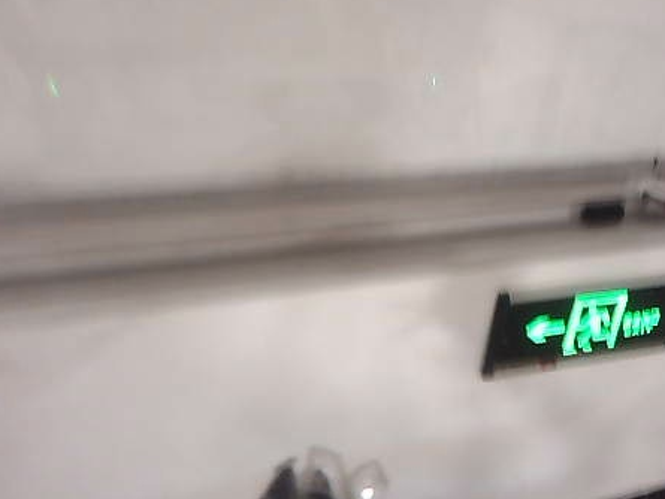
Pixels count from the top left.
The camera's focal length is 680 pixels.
The depth of the point at x=646, y=38 is 0.498 meters.
Taking the point at x=360, y=33 as the reference, the point at x=26, y=478 is farther away by 0.473 meters.
Comparing the point at x=511, y=247 and the point at x=519, y=281, the more distant object is the point at x=519, y=281.
The point at x=429, y=414 lies at roughly 1.098 meters from the camera.
